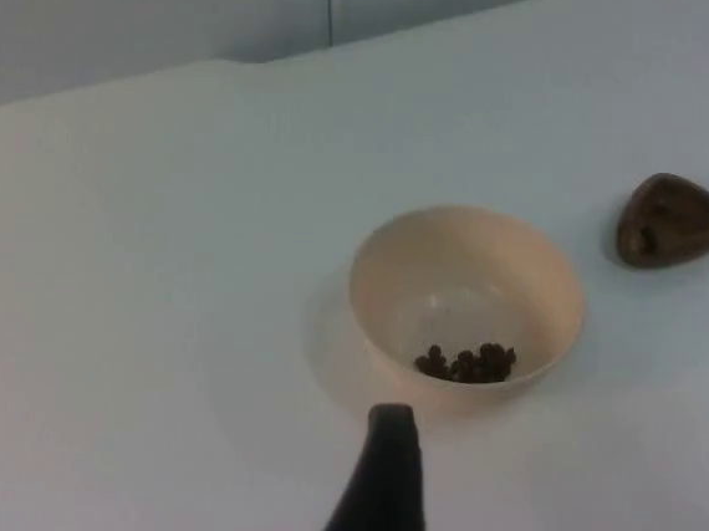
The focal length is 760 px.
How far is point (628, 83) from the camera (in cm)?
73.9
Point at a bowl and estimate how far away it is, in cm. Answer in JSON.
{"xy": [455, 279], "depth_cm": 54.1}
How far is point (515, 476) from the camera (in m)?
0.460
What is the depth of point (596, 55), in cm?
77.4
